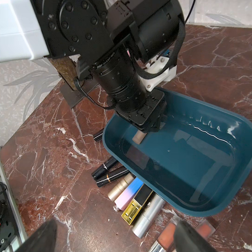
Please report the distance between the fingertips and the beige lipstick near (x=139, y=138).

27.1 cm

